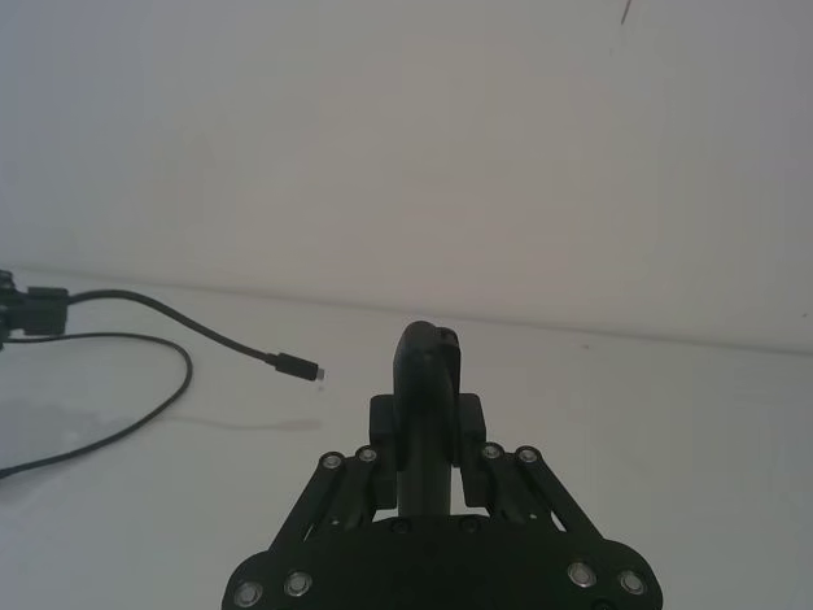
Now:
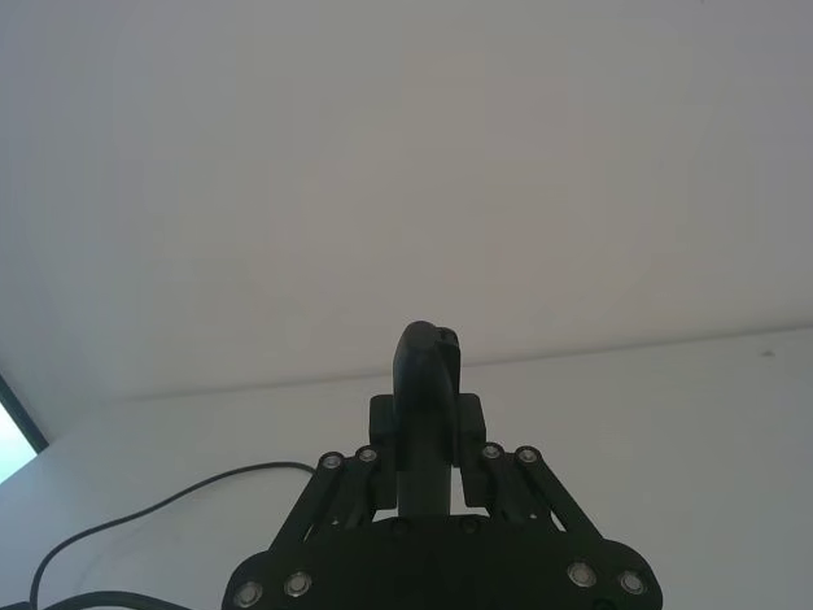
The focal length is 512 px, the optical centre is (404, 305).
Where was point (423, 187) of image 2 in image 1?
[356, 132]
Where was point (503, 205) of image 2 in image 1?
[421, 169]
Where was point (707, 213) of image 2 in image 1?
[577, 223]
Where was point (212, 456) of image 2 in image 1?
[90, 326]
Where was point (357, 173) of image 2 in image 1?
[301, 101]
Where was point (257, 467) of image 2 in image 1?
[135, 344]
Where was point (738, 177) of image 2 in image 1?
[606, 201]
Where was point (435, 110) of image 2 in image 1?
[384, 67]
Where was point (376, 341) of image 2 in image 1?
[278, 263]
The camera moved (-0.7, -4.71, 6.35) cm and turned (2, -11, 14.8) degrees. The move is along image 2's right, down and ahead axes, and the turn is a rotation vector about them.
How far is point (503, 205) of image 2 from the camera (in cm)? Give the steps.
Match in image 1: (421, 169)
Lens distortion: small
Corrected for the turn = (421, 169) rotated by (-2, 11, -14.8) degrees = (486, 173)
Parallax in y = 173 - 205 = -32 px
Pixels from centre = 173 - 305 = -132 px
Depth = (focal length · move down - pixels from centre · move ahead) / parallax = (512 · (-4.71) - (-132) · 6.35) / (-32) = (-2411.52 - (-838.2)) / (-32) = -1573.32 / (-32) = 49.2 cm
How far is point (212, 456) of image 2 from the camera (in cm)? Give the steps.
Match in image 1: (90, 326)
Lens distortion: small
Corrected for the turn = (90, 326) rotated by (-2, 11, -14.8) degrees = (227, 402)
Parallax in y = 402 - 456 = -54 px
Pixels from centre = 402 - 305 = 97 px
Depth = (focal length · move down - pixels from centre · move ahead) / parallax = (512 · (-4.71) - 97 · 6.35) / (-54) = (-2411.52 - 615.95) / (-54) = -3027.47 / (-54) = 56.1 cm
